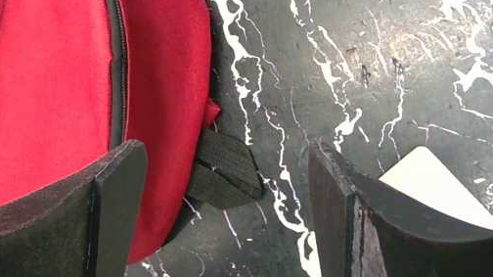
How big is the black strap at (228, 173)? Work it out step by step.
Actual span ≈ 5.2 cm
Opposite edges: (220, 207), (237, 141)
Apparent span = √((237 - 220)² + (207 - 141)²) = 68 px
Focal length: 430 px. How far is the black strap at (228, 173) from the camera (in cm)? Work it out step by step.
Distance from the camera = focal length · actual span / apparent span = 430 · 5.2 / 68 = 32.9 cm
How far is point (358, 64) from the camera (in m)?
0.286
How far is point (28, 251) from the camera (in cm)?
6.8
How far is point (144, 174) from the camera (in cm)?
14.9
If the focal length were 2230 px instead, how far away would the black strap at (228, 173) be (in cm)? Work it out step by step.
Distance from the camera = focal length · actual span / apparent span = 2230 · 5.2 / 68 = 170.5 cm
